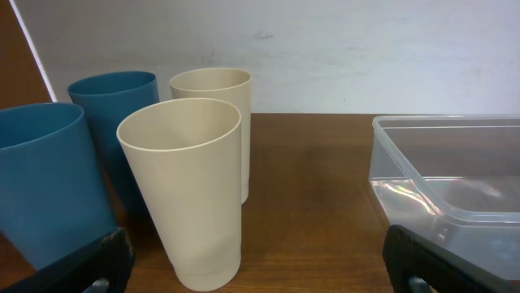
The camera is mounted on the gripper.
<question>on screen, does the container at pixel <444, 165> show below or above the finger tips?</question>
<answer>above</answer>
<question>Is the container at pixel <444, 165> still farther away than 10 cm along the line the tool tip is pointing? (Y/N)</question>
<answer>Y</answer>
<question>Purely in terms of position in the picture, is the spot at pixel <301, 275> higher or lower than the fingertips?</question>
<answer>lower</answer>
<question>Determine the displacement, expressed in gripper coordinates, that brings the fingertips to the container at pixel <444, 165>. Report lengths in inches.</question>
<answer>10.7 to the right / 4.8 down / 10.4 forward</answer>
